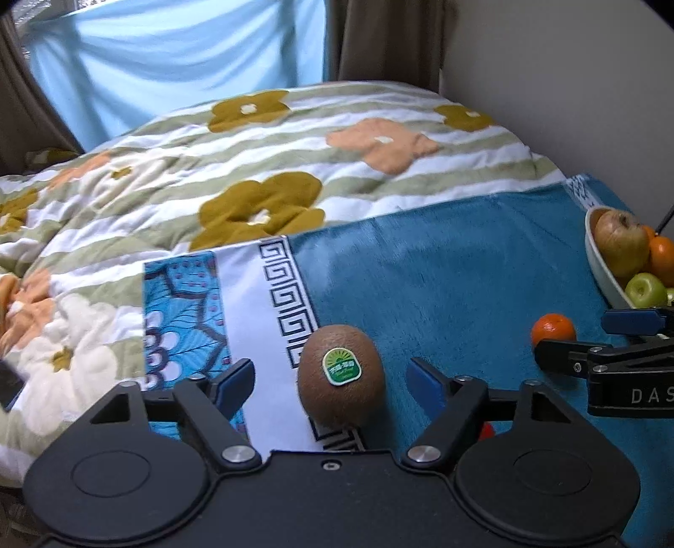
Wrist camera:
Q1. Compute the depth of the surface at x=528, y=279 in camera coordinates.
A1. 24.6 centimeters

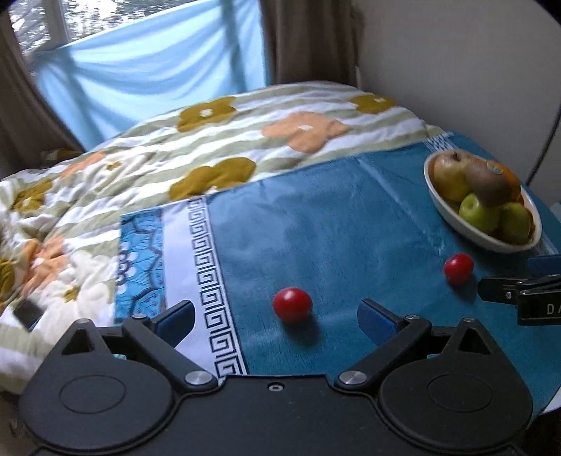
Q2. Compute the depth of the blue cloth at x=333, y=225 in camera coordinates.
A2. 29.8 centimeters

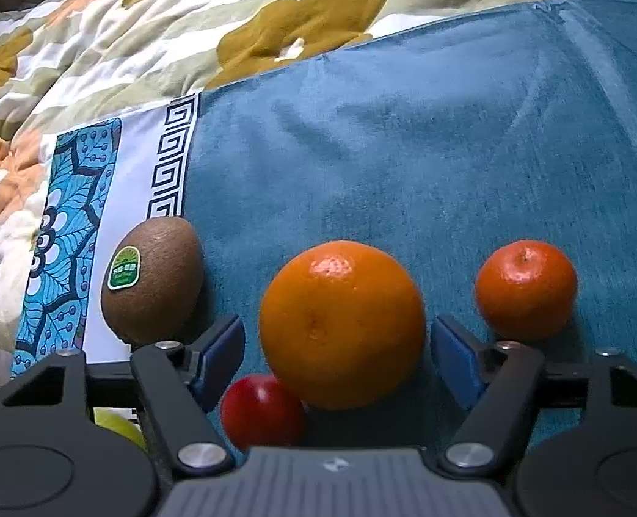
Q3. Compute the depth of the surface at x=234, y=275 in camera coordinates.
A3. 21.5 centimeters

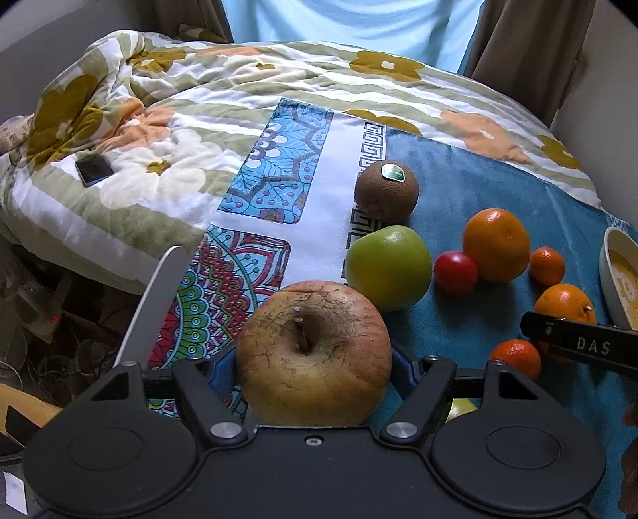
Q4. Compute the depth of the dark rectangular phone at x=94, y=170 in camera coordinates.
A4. 52.0 centimeters

